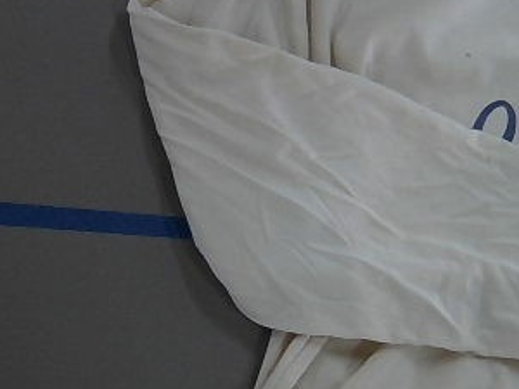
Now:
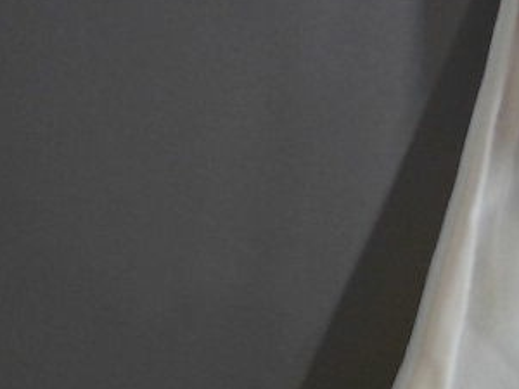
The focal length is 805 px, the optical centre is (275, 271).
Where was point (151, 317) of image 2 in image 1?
out of view
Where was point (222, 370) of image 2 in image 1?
out of view
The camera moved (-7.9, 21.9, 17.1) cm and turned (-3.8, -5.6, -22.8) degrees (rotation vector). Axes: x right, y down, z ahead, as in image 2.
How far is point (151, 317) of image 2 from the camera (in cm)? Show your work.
Same point in image 1: out of view, so can't triangulate
Estimated depth ≈ 16.9 cm
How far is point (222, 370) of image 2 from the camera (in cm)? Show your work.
Same point in image 1: out of view, so can't triangulate
Estimated depth ≈ 17.3 cm
